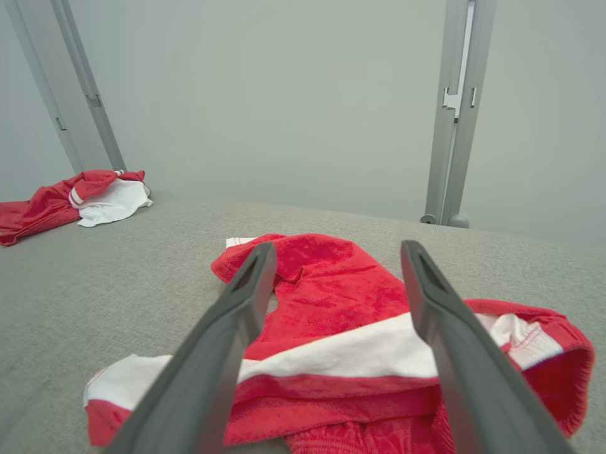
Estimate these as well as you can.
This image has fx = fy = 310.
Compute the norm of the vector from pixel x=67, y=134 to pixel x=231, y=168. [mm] 506mm
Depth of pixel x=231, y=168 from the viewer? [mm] 872mm
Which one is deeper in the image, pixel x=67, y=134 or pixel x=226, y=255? pixel x=67, y=134
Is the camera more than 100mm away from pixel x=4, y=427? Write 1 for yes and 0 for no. 1
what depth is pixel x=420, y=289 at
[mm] 85mm
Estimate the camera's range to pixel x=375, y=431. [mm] 164mm
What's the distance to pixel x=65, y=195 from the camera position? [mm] 521mm
